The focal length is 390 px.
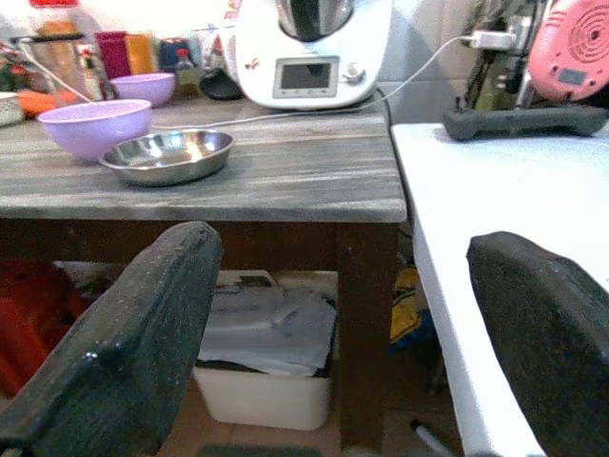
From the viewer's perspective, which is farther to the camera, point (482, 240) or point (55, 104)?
point (55, 104)

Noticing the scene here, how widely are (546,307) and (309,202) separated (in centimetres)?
31.5

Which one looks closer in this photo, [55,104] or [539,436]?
[539,436]

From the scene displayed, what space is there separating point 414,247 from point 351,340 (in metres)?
0.183

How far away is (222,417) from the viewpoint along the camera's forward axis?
0.990m

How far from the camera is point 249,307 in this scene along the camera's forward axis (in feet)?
3.074

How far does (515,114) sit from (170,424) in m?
0.594

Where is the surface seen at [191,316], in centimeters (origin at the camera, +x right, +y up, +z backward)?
(-2.3, -1.9, -7.9)

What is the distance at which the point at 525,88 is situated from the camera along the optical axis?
618 mm

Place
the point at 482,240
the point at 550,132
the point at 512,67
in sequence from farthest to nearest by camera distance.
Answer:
the point at 512,67 > the point at 550,132 > the point at 482,240

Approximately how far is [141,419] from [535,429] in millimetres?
73

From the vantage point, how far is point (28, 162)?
22.12 inches

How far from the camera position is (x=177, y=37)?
3.174ft

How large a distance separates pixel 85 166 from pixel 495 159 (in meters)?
0.537

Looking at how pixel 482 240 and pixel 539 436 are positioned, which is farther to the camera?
pixel 482 240

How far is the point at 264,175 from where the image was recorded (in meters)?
0.453

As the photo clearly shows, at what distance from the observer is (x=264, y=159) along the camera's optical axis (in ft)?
1.664

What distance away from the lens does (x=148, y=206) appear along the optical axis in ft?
1.300

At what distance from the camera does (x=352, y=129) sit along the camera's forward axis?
623 mm

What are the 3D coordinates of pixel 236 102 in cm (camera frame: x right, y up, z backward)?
(-15.8, 27.7, -90.3)

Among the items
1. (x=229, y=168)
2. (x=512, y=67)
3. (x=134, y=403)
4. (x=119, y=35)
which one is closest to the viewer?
(x=134, y=403)

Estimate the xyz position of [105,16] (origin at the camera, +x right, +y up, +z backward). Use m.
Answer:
(-0.524, 0.537, -1.019)

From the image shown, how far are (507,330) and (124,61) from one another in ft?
3.621
